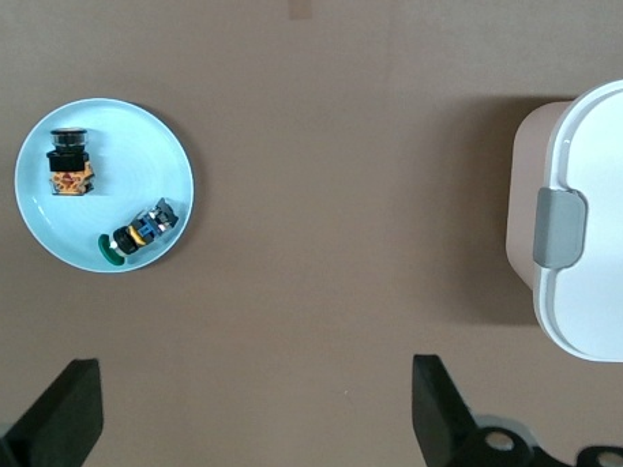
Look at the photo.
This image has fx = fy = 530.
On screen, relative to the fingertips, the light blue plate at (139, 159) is higher.
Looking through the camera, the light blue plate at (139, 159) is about 56 centimeters away.
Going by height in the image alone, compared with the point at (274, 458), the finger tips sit higher.
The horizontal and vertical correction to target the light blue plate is 15 centimeters to the left and 4 centimeters up.
